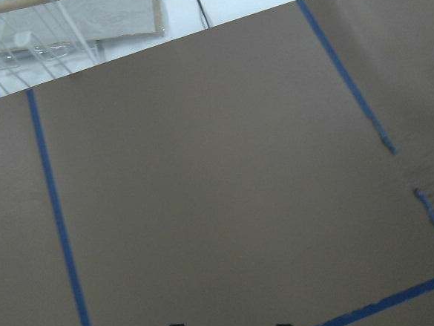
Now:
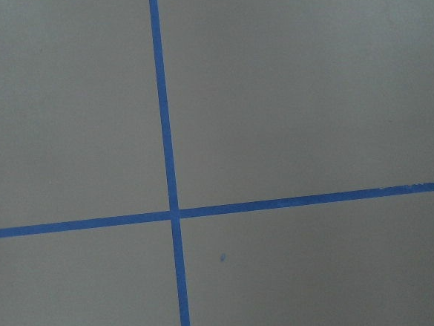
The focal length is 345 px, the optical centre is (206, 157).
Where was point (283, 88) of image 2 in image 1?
[190, 241]
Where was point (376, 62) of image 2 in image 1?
[276, 191]
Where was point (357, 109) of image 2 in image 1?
[270, 244]
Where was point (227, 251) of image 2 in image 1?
out of view
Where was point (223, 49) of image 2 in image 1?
[125, 215]
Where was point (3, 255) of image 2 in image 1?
out of view
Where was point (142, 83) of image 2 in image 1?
[49, 270]
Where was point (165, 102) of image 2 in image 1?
[75, 285]
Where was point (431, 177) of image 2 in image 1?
[365, 300]
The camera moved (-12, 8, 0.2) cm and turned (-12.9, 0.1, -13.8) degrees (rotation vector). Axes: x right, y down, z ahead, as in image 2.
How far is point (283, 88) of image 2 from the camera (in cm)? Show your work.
In image 1: (190, 241)
Lens distortion: small
Without the rotation = (190, 241) rotated by (12.9, -0.1, 13.8) degrees = (180, 156)
Parallax in x = 180 − 283 = -103 px
Pixels from centre = 180 − 206 = -26 px
Depth = (focal length × move right − pixels from centre × move ahead) ÷ parallax = (345 × (-12) − (-26) × 0.2) ÷ (-103) = (-4140 − (-5.2)) ÷ (-103) = -4134.8 ÷ (-103) = 40.1 cm
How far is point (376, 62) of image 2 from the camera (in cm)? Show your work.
In image 1: (276, 191)
Lens distortion: small
Without the rotation = (276, 191) rotated by (12.9, -0.1, 13.8) degrees = (274, 129)
Parallax in x = 274 − 376 = -102 px
Pixels from centre = 274 − 206 = 68 px
Depth = (focal length × move right − pixels from centre × move ahead) ÷ parallax = (345 × (-12) − 68 × 0.2) ÷ (-102) = (-4140 − 13.6) ÷ (-102) = -4153.6 ÷ (-102) = 40.7 cm
